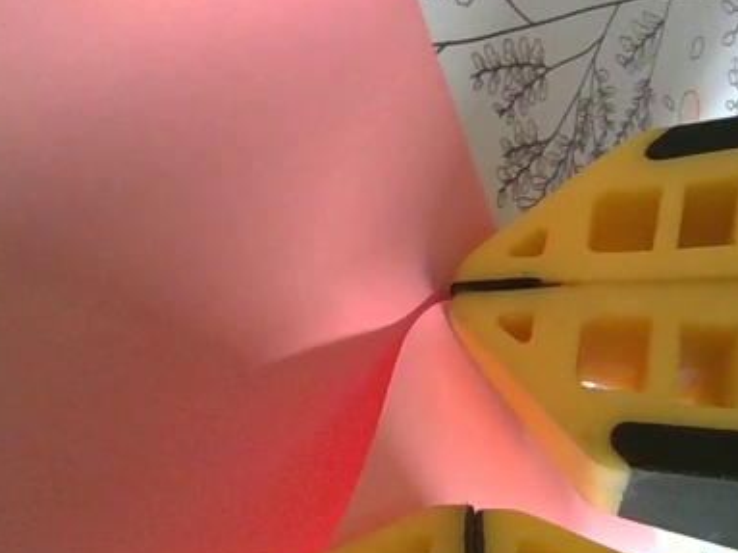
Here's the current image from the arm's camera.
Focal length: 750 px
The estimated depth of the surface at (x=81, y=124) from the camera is 8 cm.
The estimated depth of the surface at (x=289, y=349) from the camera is 10 cm.
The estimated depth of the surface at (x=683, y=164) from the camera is 10 cm.
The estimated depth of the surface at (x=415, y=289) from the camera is 12 cm.
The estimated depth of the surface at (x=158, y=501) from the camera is 9 cm.
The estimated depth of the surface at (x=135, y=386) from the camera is 9 cm.
